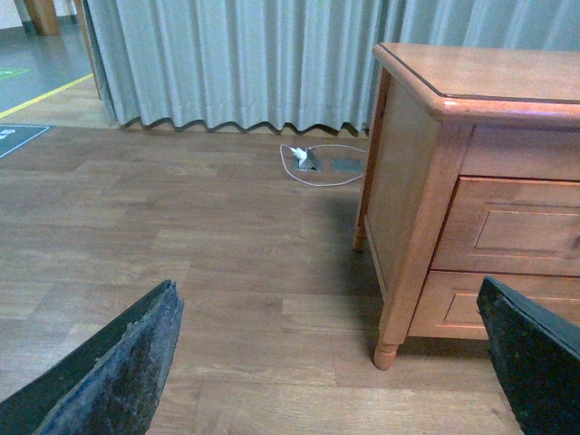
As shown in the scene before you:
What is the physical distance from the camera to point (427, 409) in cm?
62.7

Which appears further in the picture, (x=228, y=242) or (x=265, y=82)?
(x=265, y=82)

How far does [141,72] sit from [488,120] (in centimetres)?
159.2

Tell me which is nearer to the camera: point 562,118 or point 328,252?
point 562,118

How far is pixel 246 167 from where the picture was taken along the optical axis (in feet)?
4.71

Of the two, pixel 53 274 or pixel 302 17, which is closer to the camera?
pixel 53 274

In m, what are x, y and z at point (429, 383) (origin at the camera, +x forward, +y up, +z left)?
(0.667, -0.299, -0.259)

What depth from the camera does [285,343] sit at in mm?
743

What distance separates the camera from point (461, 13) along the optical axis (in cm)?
146.7

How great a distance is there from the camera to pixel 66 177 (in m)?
1.32

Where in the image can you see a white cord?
[300, 155]

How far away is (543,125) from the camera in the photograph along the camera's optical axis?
0.39 m

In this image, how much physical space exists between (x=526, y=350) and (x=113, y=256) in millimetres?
1027

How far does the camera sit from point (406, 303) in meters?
0.57

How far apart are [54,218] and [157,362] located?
3.977 feet

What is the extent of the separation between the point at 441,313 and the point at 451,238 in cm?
15.3

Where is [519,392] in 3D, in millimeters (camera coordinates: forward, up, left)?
(83, -40, -54)

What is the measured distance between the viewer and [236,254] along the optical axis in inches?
38.78
